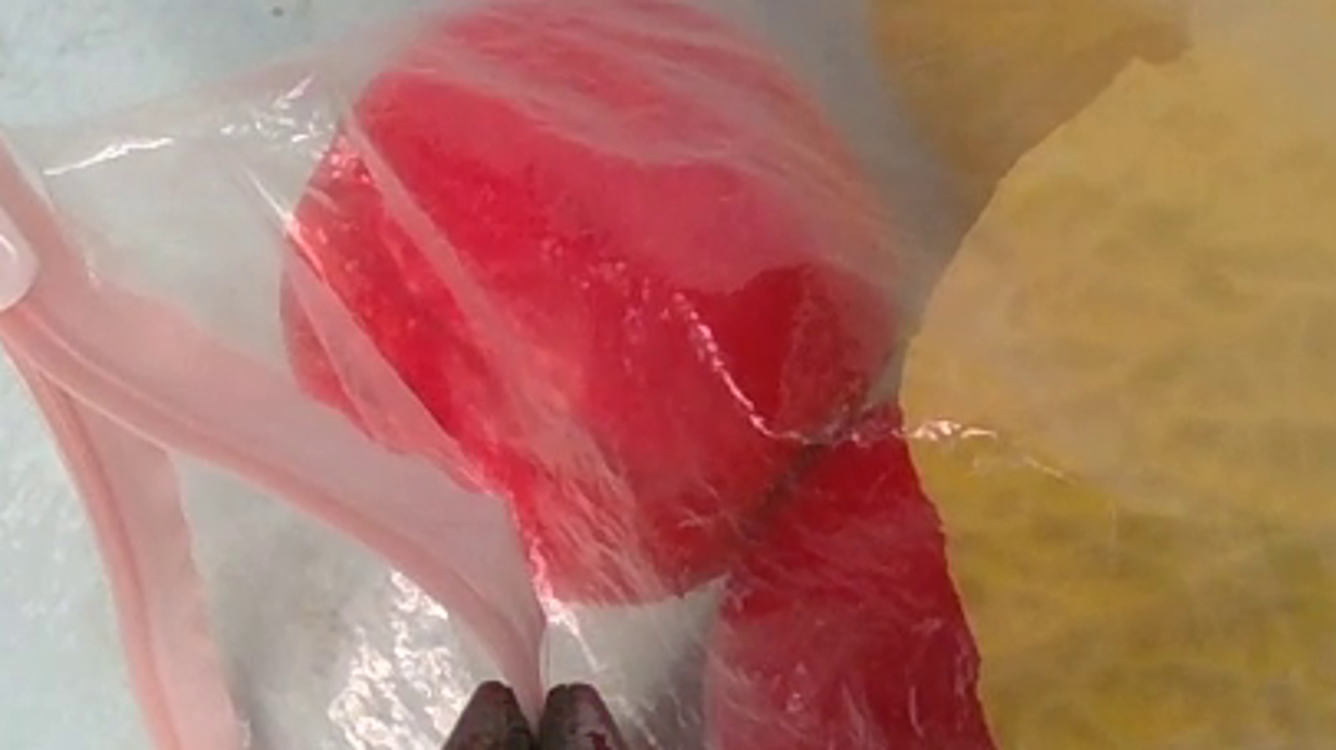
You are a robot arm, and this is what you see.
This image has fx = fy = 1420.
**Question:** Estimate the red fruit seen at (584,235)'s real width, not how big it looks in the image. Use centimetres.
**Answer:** about 6.9cm

